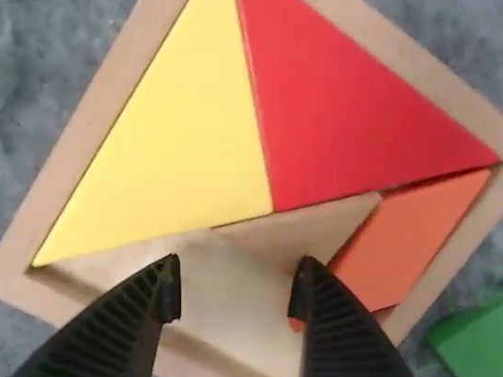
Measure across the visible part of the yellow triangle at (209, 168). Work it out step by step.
Physical span ≈ 4.9 cm
Edges: (120, 115), (271, 205)
Span in pixels = √((271 - 120)² + (205 - 115)²) = 176 px
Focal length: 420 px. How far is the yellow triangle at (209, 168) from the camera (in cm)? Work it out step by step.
Depth = focal length · physical span / span in pixels = 420 · 4.9 / 176 = 11.7 cm
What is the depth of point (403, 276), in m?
0.131
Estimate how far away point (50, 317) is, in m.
0.124
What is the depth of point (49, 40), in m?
0.112
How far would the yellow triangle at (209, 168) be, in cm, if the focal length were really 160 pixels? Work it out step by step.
Depth = focal length · physical span / span in pixels = 160 · 4.9 / 176 = 4.5 cm
